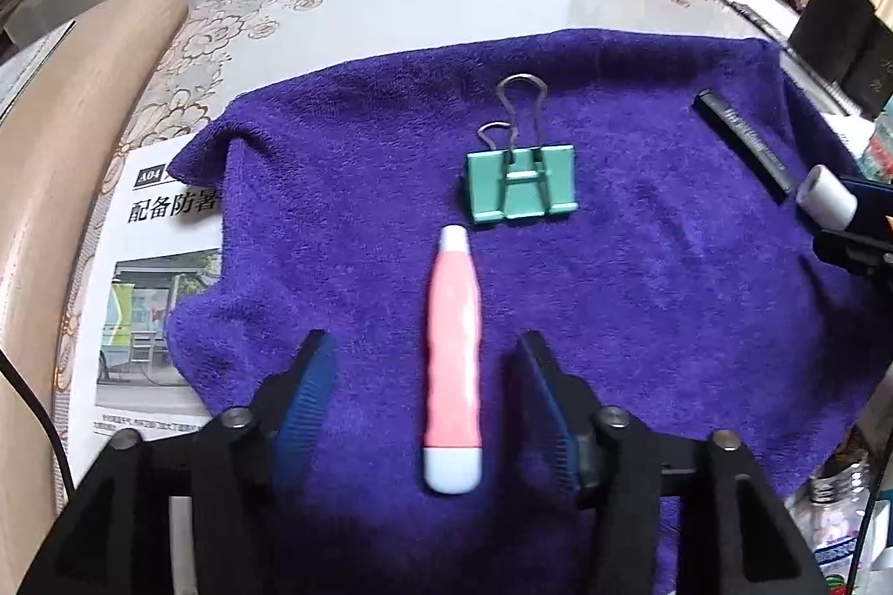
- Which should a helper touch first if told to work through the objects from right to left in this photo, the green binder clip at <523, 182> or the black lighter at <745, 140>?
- The black lighter.
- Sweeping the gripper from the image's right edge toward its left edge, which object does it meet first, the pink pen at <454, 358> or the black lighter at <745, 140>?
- The black lighter.
